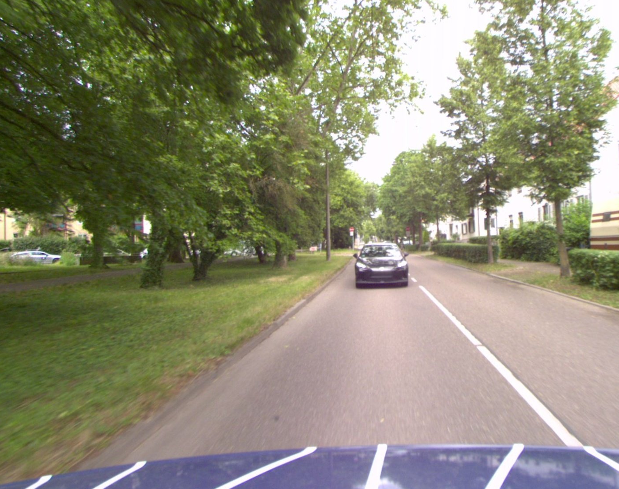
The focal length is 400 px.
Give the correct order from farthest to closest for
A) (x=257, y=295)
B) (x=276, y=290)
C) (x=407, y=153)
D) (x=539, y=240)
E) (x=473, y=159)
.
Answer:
(x=407, y=153) → (x=539, y=240) → (x=473, y=159) → (x=276, y=290) → (x=257, y=295)

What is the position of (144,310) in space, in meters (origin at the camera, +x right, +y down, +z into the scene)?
(-3.95, 1.67, 11.10)

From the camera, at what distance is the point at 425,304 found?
1005 centimetres

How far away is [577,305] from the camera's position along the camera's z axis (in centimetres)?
842

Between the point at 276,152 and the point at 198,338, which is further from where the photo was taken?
the point at 276,152

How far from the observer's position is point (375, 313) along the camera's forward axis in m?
9.27

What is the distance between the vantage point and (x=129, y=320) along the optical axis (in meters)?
9.59

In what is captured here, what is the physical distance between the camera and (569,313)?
7703 mm

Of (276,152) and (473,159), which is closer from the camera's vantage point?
(276,152)

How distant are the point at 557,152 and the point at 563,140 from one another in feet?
7.98

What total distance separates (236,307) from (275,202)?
7.65 metres

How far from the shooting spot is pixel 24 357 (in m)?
7.02

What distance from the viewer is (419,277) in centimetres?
1729

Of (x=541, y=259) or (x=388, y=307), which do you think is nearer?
(x=388, y=307)

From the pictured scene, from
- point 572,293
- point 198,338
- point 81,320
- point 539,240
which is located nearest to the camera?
point 198,338

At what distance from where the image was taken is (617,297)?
7941 mm

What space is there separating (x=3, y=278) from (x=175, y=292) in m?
11.3

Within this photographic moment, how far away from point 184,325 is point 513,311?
22.6ft

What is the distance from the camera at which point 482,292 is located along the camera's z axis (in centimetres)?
1132

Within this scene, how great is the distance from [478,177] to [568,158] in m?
10.2

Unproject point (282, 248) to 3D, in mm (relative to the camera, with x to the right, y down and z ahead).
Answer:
(-917, 190, 17558)

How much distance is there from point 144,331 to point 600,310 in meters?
9.19

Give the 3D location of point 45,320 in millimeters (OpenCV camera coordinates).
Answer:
(-5762, 1720, 10395)
